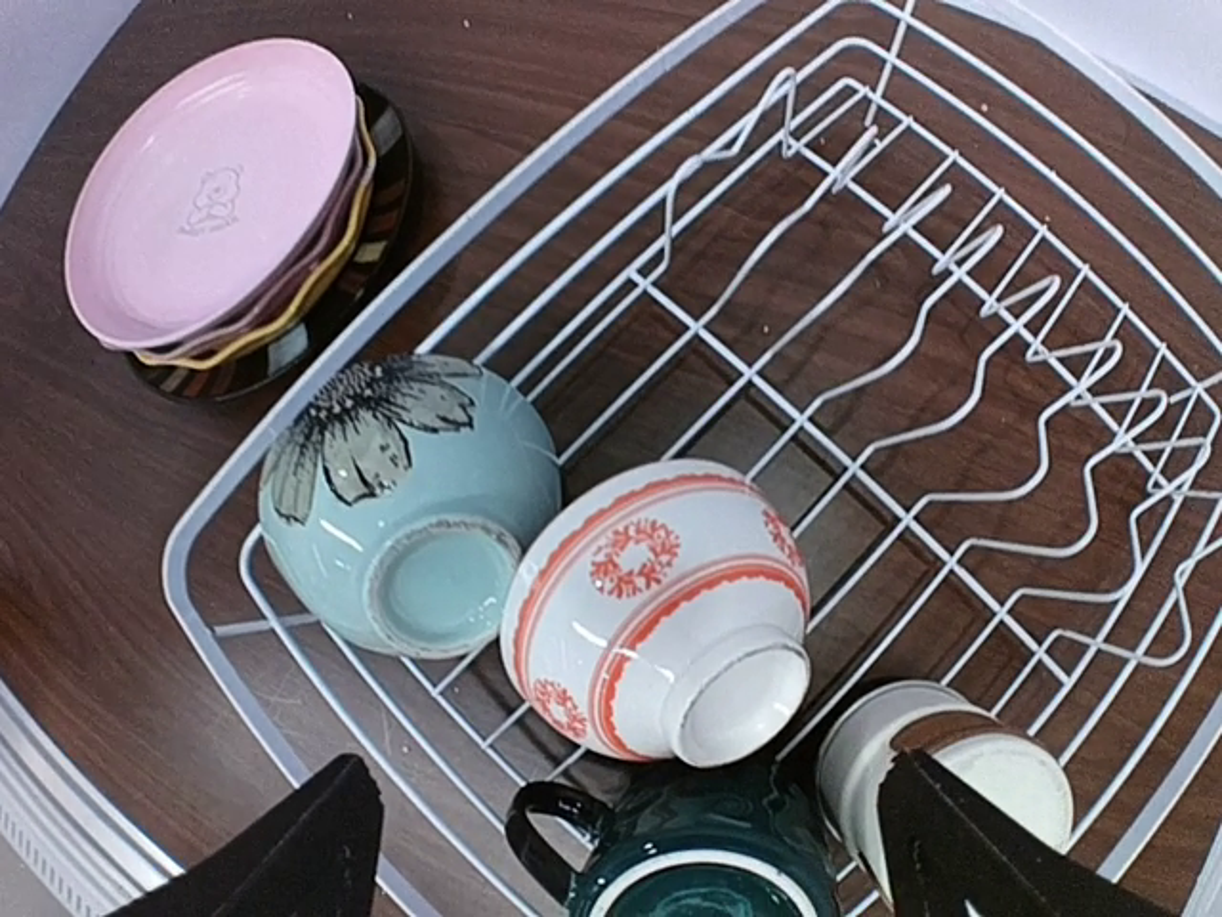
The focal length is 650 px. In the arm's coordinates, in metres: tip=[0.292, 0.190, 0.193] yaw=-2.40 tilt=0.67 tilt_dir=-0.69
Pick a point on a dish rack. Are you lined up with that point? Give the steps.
Dish rack: at (944, 354)
Going straight down, the gripper lands at: (664, 719)
Error right in the picture ≈ 0.135 m
Error up in the picture ≈ 0.145 m
Picture right, in the arm's axes = (cos(yaw), sin(yaw)) = (cos(-2.40), sin(-2.40)) = (-0.737, -0.675)
Picture up, in the arm's axes = (-sin(yaw), cos(yaw)) = (0.675, -0.737)
Move = error right × picture right + error up × picture up = 0.135 × (-0.737, -0.675) + 0.145 × (0.675, -0.737) = (-0.002, -0.198) m
Target = tip + move = (0.292, 0.190) + (-0.002, -0.198) = (0.290, -0.008) m
Distance to move = √((-0.002)² + (-0.198)²) = 0.198 m
Lined up (within 0.02 m)? 0.198 ≥ 0.02, so no
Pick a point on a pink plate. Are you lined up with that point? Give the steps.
Pink plate: at (210, 190)
Going straight down, the gripper lands at: (664, 719)
Error right in the picture ≈ -0.245 m
Error up in the picture ≈ 0.253 m
Picture right, in the arm's axes = (cos(yaw), sin(yaw)) = (cos(-2.40), sin(-2.40)) = (-0.737, -0.675)
Picture up, in the arm's axes = (-sin(yaw), cos(yaw)) = (0.675, -0.737)
Move = error right × picture right + error up × picture up = -0.245 × (-0.737, -0.675) + 0.253 × (0.675, -0.737) = (0.351, -0.021) m
Target = tip + move = (0.292, 0.190) + (0.351, -0.021) = (0.643, 0.169) m
Distance to move = √(0.351² + (-0.021)²) = 0.352 m
Lined up (within 0.02 m)? 0.352 ≥ 0.02, so no
